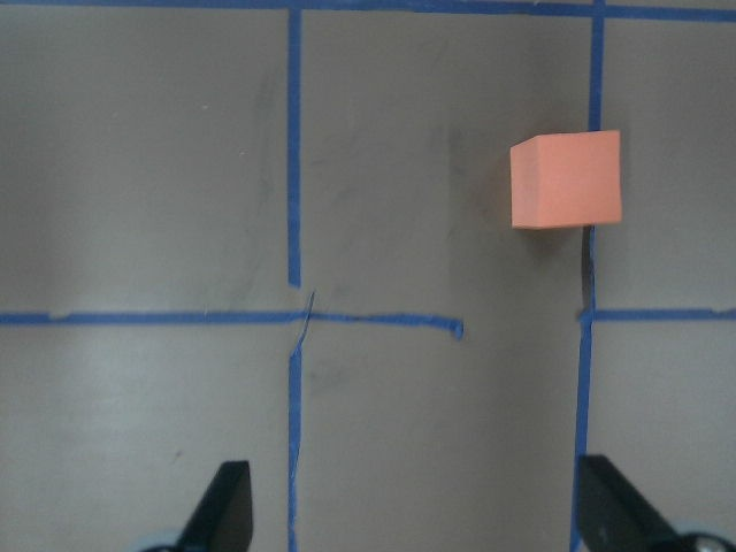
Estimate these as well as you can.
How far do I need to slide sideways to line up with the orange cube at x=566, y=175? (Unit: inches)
4.7 inches right to line up with the orange cube at x=566, y=175.

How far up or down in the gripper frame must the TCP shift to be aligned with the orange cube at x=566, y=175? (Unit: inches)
The up/down move of the end effector in its own frame that lines it up with the orange cube at x=566, y=175 is 4.2 inches up.

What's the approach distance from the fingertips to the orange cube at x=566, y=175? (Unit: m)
About 0.217 metres.

